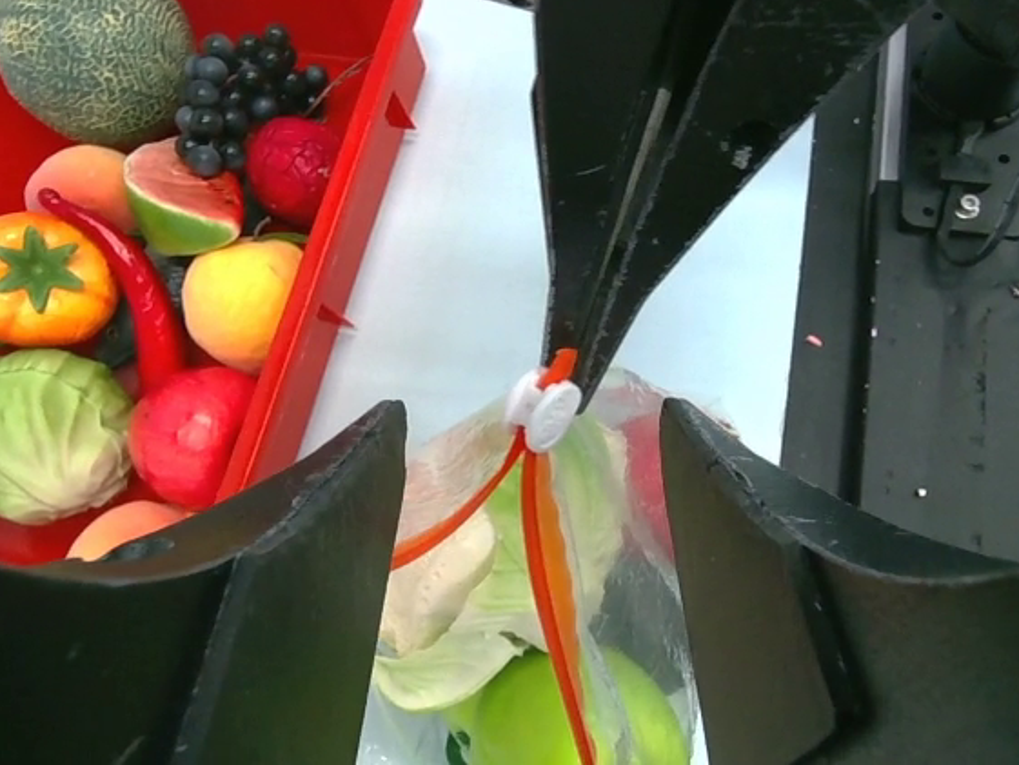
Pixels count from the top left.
Can I get the width of the red fruit near x=184, y=427 (centimeters)? A rough figure will do.
Answer:
About 6 cm
Which is the more faraway one, the red fruit near x=184, y=427 or the melon near x=91, y=37?
Answer:
The melon
